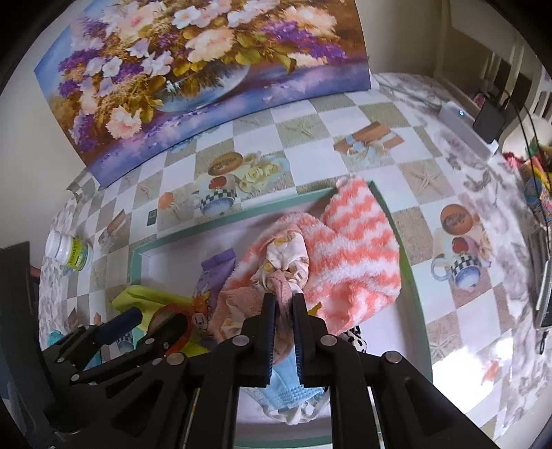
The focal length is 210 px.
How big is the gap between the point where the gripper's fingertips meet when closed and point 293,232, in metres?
0.049

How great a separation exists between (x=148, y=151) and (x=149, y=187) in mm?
88

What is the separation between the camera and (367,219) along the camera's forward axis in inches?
6.23

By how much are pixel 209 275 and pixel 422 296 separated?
20.8 centimetres

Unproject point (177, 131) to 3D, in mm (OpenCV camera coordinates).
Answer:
(-182, -199, 307)

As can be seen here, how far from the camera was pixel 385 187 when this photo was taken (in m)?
0.218

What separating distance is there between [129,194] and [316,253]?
36.6cm

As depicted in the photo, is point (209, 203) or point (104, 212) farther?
point (104, 212)

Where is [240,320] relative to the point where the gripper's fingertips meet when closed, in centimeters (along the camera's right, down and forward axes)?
(-2.9, 1.7, 1.1)

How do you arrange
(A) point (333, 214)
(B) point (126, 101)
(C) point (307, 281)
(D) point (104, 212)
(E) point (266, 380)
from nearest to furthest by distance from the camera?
(E) point (266, 380) < (C) point (307, 281) < (A) point (333, 214) < (B) point (126, 101) < (D) point (104, 212)

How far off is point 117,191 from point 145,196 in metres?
0.118

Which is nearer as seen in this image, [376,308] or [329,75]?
[376,308]

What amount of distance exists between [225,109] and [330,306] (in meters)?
0.334

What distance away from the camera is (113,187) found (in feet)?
1.131

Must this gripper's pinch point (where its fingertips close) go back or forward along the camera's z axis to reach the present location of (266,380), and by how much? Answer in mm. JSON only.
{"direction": "back", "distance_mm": 66}

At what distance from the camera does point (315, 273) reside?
0.133 meters

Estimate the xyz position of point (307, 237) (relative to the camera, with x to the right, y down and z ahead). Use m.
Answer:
(0.019, -0.004, 0.145)

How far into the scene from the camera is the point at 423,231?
192mm

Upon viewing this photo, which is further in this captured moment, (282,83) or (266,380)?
(282,83)

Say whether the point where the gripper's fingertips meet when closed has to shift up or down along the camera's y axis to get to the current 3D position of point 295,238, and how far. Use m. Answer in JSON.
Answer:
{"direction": "up", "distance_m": 0.040}

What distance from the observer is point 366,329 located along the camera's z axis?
173 millimetres

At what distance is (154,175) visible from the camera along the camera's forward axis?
0.312 m

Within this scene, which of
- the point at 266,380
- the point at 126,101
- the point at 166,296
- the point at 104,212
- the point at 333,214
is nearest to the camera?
the point at 266,380

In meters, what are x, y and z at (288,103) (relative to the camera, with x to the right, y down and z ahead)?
(0.015, -0.234, 0.299)

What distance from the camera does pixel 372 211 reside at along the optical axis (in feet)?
0.527

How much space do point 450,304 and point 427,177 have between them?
0.155 m

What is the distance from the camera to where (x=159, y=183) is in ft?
0.983
